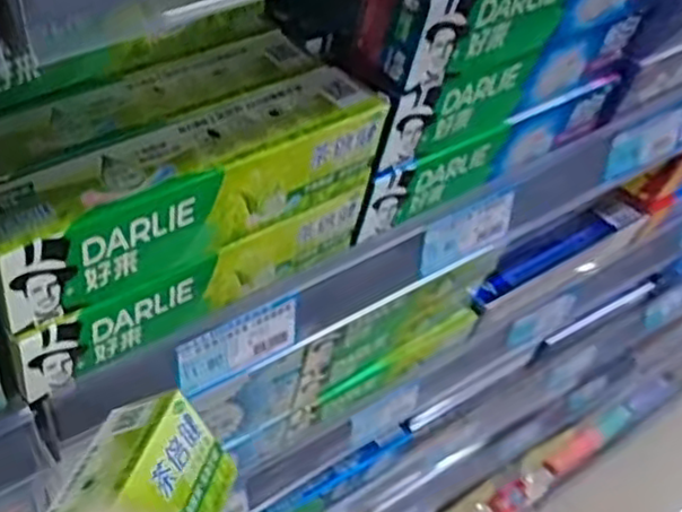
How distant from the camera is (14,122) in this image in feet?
1.028

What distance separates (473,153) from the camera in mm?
464

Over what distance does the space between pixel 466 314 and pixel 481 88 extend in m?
0.289

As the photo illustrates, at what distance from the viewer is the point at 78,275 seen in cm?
29.4

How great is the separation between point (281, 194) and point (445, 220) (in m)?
0.151

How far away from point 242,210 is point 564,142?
0.264 meters

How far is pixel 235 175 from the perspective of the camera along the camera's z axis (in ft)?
1.079

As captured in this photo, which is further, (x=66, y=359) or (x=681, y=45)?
(x=681, y=45)

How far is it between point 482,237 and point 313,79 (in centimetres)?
18.5

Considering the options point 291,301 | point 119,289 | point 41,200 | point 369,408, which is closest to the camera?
point 41,200

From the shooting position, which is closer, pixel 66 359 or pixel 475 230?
pixel 66 359

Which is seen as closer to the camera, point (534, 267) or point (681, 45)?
point (681, 45)

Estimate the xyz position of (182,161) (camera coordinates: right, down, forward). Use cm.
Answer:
(-6.8, -4.1, 31.8)

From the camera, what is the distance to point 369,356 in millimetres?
596

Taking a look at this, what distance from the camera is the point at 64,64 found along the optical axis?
334 mm

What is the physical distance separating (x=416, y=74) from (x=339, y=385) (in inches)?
11.06

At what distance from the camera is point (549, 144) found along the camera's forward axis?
52.2 cm

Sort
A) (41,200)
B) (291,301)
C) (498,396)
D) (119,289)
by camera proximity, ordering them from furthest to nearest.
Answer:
(498,396) > (291,301) > (119,289) > (41,200)

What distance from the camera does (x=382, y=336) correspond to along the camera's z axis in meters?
0.591

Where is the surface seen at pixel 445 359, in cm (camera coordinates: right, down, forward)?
(8.6, 9.4, 71.0)

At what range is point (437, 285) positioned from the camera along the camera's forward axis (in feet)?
1.968

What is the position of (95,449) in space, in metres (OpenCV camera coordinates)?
(-0.099, 0.079, 0.288)

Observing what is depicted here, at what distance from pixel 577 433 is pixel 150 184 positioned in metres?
1.464
